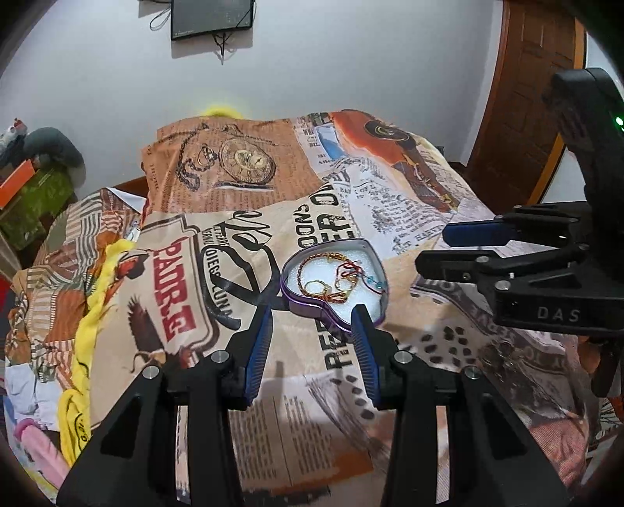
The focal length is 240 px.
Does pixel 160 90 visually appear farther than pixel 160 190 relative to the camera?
Yes

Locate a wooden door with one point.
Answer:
[538, 90]

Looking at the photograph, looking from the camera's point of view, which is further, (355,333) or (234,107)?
(234,107)

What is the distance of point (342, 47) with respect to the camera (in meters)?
0.97

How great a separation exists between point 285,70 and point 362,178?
1.06 metres

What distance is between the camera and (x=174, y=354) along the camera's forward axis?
170 millimetres

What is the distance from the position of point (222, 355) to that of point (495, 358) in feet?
0.71

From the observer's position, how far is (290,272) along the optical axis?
8.84 inches

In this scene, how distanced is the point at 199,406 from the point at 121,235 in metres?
0.77

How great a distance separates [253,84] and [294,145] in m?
0.77

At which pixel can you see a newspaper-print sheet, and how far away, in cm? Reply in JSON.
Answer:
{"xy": [242, 164], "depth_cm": 45.7}

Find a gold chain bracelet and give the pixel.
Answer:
(307, 263)

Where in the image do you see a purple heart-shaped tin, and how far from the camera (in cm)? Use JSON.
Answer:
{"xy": [296, 302], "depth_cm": 20.7}

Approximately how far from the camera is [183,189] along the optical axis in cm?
39.1

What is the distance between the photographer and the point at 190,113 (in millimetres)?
999

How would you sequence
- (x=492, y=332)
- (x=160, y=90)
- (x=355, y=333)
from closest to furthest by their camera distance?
1. (x=355, y=333)
2. (x=492, y=332)
3. (x=160, y=90)

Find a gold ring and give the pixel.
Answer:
(317,288)

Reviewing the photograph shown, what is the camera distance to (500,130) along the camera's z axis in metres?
1.31

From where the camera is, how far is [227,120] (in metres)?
0.53

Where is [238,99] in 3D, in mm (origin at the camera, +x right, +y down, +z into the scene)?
(-396, -811, 1045)

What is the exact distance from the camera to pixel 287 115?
120.7 centimetres

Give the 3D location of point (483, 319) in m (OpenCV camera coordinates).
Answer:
(0.167, 0.067, 0.184)
